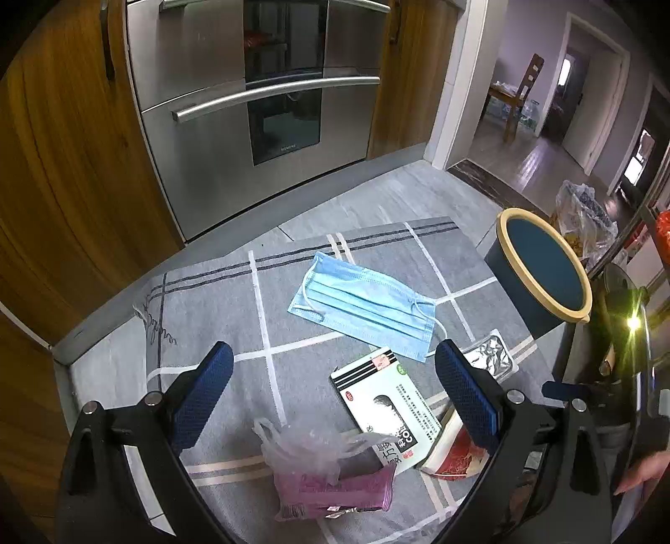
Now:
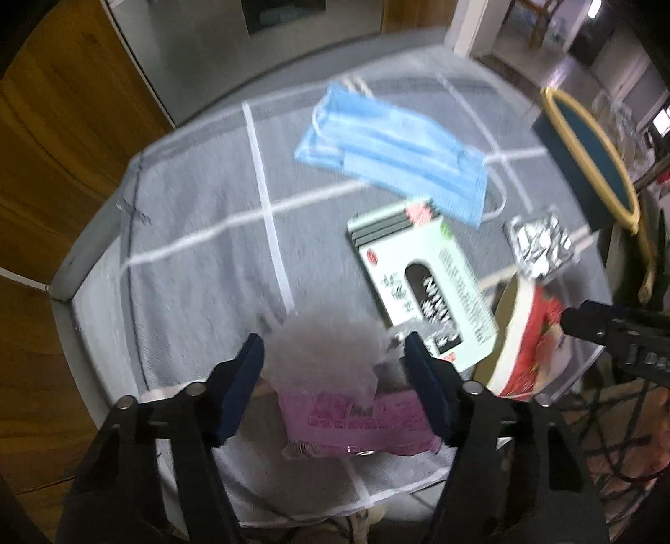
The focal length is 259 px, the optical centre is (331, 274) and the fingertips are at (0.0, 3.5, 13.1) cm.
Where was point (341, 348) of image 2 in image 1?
[318, 449]
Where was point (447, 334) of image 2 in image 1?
[405, 439]
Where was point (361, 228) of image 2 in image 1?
[341, 377]
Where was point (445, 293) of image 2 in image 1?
[401, 413]
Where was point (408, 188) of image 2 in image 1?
[372, 336]
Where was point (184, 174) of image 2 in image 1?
[202, 309]
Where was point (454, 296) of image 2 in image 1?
[409, 413]
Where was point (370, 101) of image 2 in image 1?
[347, 265]
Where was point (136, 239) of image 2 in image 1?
[164, 354]
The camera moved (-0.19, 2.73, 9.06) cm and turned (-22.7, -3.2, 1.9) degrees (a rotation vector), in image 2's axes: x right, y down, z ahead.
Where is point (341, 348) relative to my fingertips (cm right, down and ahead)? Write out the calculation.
Same point in image 1: (318, 449)
Lens distortion: too large to triangulate
Depth ≈ 12.4 cm
Right of the camera ≈ 0.5 cm
Down from the camera ≈ 3.7 cm
From the fingertips = (right, down, depth) − fingertips = (0.5, 3.7, 12.4) − (0.0, 3.5, 13.1) = (0.5, 0.2, -0.7) cm
Between the fingers? yes
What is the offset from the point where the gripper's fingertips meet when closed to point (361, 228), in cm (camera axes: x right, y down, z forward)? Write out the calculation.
Same point in image 1: (341, 377)
Lens distortion: too large to triangulate
Depth ≈ 17.6 cm
Right of the camera = (x − centre x) × depth ÷ focal length = (361 − 331) × 17.6 ÷ 259 = 2.0 cm
Down from the camera = (y − centre y) × depth ÷ focal length = (228 − 274) × 17.6 ÷ 259 = -3.1 cm
From the fingertips = (right, down, depth) − fingertips = (2.0, -3.1, 17.6) − (0.0, 3.5, 13.1) = (2.0, -6.6, 4.5) cm
Between the fingers? no
